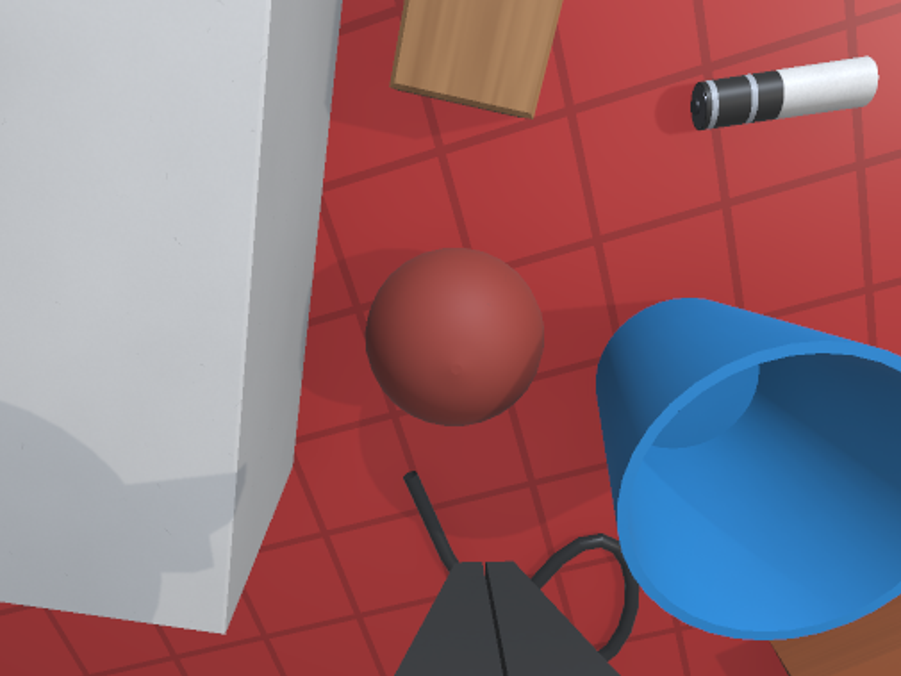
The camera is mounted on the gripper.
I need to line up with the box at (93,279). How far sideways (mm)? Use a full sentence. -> The left-right offset of the box at (93,279) with respect to the end effector is 80 millimetres to the left.
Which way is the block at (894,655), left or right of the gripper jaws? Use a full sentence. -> The side of the gripper that the block at (894,655) is on is the right.
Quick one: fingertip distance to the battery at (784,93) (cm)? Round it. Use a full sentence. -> Distance from the claw tips to the battery at (784,93) is estimated at 18 centimetres.
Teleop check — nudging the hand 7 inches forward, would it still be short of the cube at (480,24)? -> No.
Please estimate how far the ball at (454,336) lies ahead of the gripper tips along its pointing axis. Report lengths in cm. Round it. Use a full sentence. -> For the fingertips to be even with the ball at (454,336), the arm must advance 9 centimetres.
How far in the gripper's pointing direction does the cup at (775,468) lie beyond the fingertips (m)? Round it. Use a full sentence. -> The remaining forward travel before the fingers are even with the cup at (775,468) is 0.11 metres.
